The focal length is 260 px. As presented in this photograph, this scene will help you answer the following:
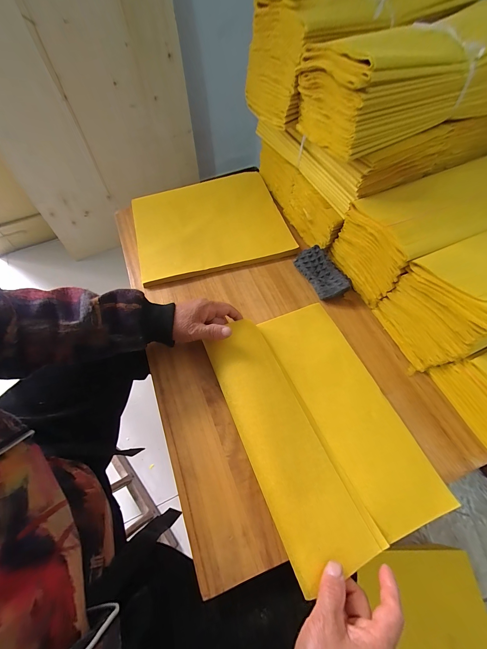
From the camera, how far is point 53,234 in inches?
39.78

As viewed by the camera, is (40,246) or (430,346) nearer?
(430,346)

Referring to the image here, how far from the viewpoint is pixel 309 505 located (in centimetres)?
29.3

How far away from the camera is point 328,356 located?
40.5 centimetres

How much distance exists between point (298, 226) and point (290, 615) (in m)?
0.575

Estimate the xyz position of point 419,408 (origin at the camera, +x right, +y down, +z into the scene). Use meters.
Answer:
(0.248, 0.120, 0.375)

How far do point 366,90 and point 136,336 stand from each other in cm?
39.9

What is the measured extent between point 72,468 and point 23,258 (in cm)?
109.9

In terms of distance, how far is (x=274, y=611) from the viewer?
269mm

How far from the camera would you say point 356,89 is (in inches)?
12.41

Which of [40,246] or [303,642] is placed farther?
[40,246]

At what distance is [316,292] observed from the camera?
465mm

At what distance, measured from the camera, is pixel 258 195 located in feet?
1.850

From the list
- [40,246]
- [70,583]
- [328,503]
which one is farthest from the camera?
[40,246]

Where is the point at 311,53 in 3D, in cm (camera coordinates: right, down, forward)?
(8.8, -35.1, 35.9)

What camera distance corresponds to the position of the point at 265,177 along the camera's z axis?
0.616 metres

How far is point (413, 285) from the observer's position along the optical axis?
0.361 meters

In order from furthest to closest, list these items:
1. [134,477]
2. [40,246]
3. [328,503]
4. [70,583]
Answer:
[40,246]
[134,477]
[328,503]
[70,583]

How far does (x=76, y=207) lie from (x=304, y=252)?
0.865m

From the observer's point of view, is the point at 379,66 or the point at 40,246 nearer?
the point at 379,66

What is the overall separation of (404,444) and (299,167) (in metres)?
0.490

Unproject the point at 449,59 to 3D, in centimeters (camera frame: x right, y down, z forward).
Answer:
(24.5, -31.6, 33.6)

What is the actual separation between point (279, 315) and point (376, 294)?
0.504ft
